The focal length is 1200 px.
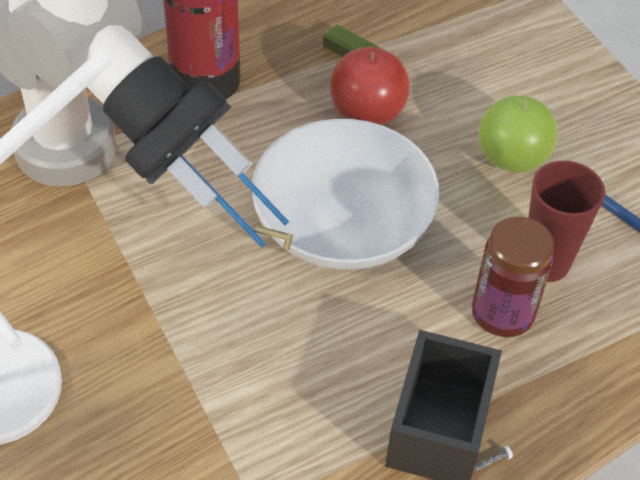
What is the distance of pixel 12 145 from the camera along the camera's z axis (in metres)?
0.867

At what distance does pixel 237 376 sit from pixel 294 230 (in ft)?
0.562

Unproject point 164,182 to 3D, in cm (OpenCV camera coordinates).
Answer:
(-15.8, -5.9, 122.2)

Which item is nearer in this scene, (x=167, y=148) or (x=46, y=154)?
(x=167, y=148)

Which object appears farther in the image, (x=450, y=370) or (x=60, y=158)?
(x=60, y=158)

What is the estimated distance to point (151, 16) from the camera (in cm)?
152.0

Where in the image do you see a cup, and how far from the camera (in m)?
(566, 196), 1.131 m

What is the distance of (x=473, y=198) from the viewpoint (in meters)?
1.221

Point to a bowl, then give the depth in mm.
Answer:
(347, 192), 1216 mm

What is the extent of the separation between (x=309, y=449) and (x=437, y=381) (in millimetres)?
134

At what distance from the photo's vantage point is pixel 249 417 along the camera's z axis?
3.476 ft

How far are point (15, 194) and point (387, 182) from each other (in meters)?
0.375

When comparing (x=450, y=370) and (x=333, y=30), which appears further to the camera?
(x=333, y=30)

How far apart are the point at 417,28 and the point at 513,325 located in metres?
0.429

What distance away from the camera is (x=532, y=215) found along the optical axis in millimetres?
1100

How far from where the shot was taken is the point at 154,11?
1.517 meters

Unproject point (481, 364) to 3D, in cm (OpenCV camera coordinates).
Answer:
(14.1, 10.8, 104.4)

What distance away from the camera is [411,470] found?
1025 mm

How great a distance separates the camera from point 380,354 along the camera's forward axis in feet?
3.620
